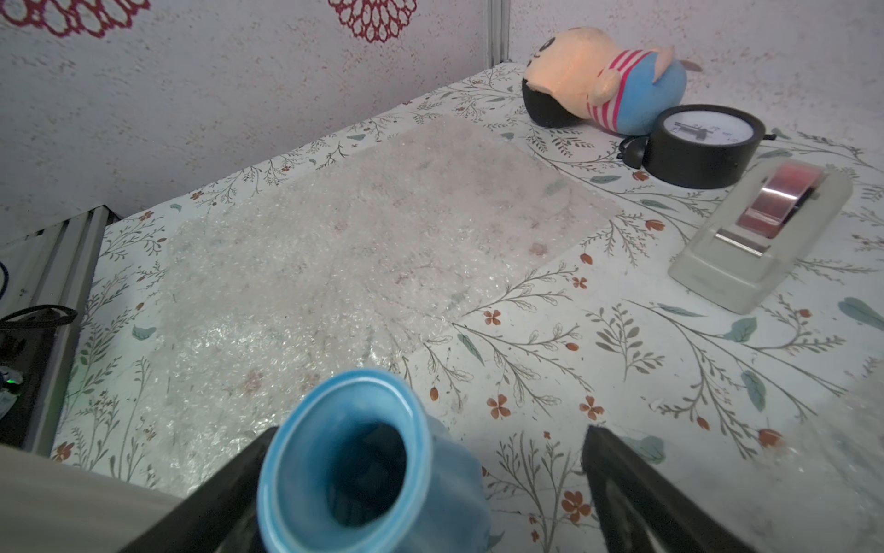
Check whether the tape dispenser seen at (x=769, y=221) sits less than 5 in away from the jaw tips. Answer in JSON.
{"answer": false}
